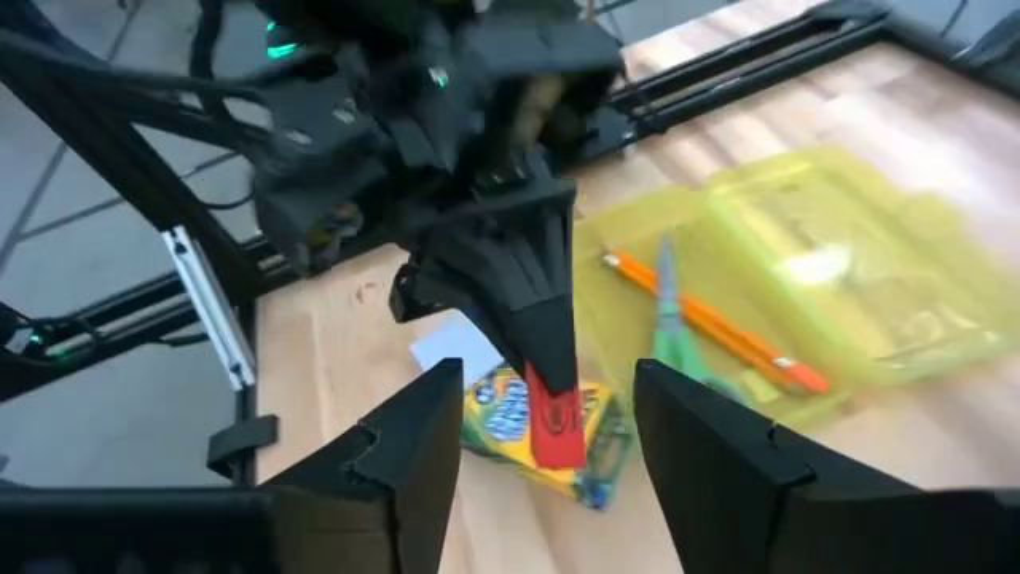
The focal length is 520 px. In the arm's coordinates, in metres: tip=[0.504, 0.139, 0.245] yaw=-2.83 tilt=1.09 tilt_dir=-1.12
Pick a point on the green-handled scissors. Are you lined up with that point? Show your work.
Green-handled scissors: pixel (674, 345)
Going straight down, the gripper lands: below the image
Error right in the image ≈ 0.053 m
Error up in the image ≈ 0.158 m
Image right, in the arm's axes = (cos(yaw), sin(yaw)) = (cos(-2.83), sin(-2.83)) = (-0.952, -0.307)
Image up, in the arm's axes = (-sin(yaw), cos(yaw)) = (0.307, -0.952)
Move = error right × image right + error up × image up = 0.053 × (-0.952, -0.307) + 0.158 × (0.307, -0.952) = (-0.002, -0.167) m
Target = tip + move = (0.504, 0.139) + (-0.002, -0.167) = (0.502, -0.028) m
Distance to move = √((-0.002)² + (-0.167)²) = 0.167 m
Lined up (within 0.02 m)? 0.167 ≥ 0.02, so no
